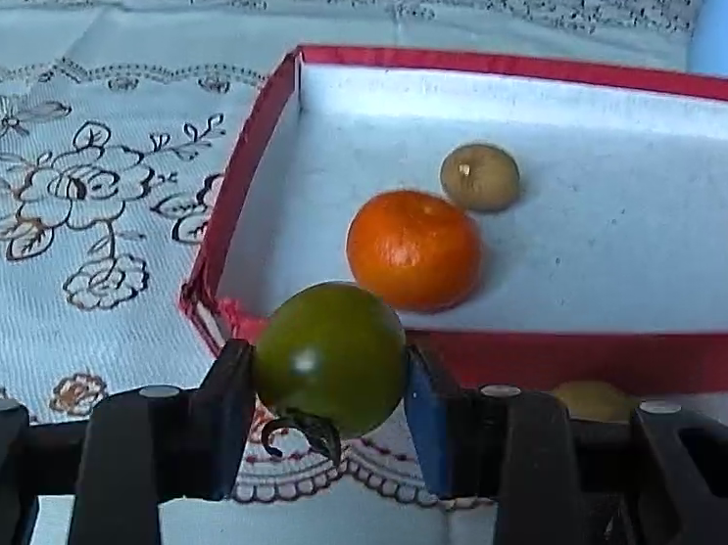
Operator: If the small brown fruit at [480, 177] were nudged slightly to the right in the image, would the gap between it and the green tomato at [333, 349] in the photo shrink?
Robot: No
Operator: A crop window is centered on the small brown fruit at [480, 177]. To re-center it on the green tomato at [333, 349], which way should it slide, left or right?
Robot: Left
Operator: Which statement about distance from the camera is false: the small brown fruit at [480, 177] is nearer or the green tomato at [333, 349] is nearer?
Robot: The small brown fruit is nearer
